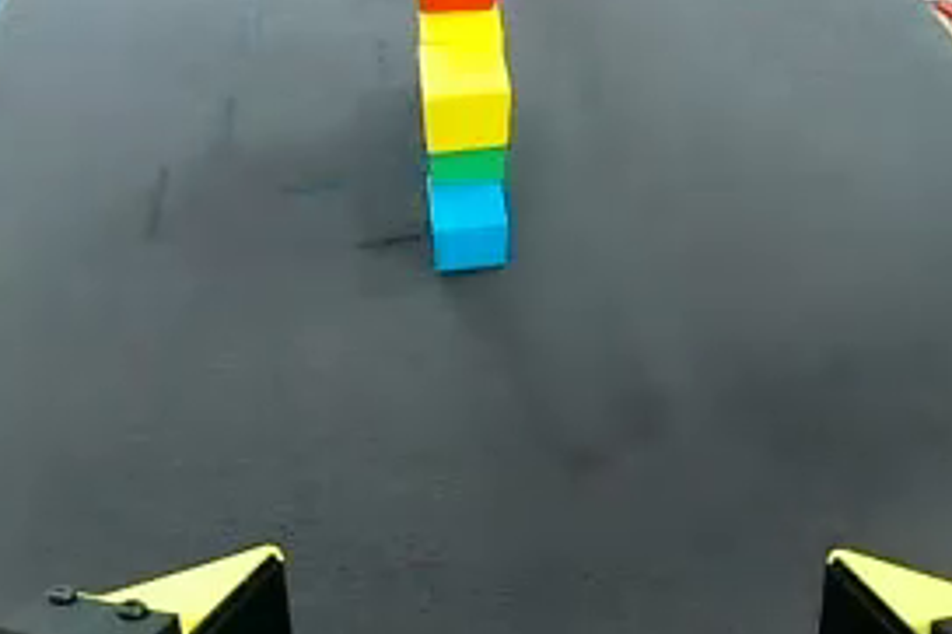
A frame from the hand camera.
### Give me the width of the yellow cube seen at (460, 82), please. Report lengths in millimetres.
approx. 31 mm

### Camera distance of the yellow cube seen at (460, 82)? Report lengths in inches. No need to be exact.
approx. 10 in

